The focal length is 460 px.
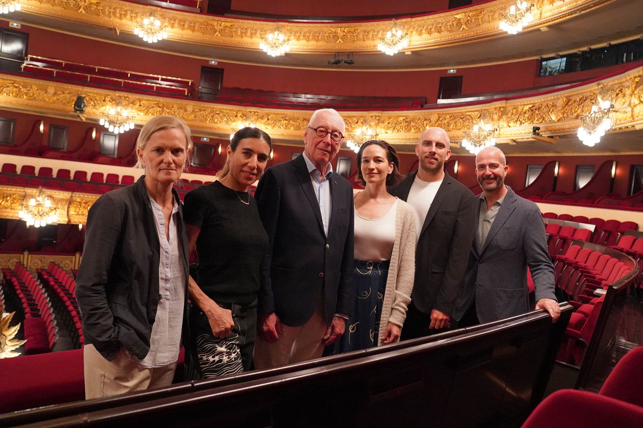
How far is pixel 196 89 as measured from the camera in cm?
1511

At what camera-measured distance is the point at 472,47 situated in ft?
39.5

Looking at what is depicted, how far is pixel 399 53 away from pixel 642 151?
6.62 m

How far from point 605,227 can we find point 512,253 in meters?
7.30

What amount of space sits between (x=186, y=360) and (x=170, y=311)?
242 millimetres

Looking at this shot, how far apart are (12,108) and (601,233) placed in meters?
14.3

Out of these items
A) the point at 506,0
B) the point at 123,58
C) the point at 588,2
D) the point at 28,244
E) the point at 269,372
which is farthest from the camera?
the point at 123,58

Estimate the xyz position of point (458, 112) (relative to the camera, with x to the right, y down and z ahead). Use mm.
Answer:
(3372, -2499, 11430)

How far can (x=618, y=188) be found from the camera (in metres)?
10.1

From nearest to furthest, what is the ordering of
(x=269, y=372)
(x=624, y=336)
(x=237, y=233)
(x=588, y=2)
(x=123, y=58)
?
(x=269, y=372) → (x=237, y=233) → (x=624, y=336) → (x=588, y=2) → (x=123, y=58)

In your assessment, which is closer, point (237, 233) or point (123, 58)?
point (237, 233)

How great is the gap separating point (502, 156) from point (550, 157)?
10625 mm

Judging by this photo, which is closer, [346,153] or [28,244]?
[28,244]

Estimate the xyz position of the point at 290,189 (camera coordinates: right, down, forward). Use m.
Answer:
(-0.12, -0.09, 1.77)

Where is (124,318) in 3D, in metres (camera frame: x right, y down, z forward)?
(-0.53, 0.28, 1.25)

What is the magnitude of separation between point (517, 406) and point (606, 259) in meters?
4.86

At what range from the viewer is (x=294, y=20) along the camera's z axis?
1460 centimetres

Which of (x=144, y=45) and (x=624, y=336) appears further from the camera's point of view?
(x=144, y=45)

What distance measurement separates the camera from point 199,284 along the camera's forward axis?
1544mm

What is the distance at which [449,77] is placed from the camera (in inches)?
536

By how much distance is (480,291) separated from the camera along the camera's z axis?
210cm

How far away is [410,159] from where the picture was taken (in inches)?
558

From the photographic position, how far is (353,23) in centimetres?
1366
